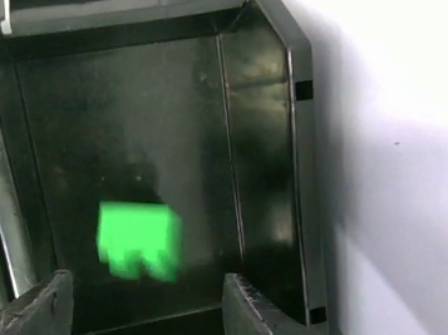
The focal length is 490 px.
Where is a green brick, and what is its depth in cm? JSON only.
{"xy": [138, 240], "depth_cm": 25.6}
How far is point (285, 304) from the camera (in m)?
0.217
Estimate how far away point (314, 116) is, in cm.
18.1
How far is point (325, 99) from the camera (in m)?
0.204
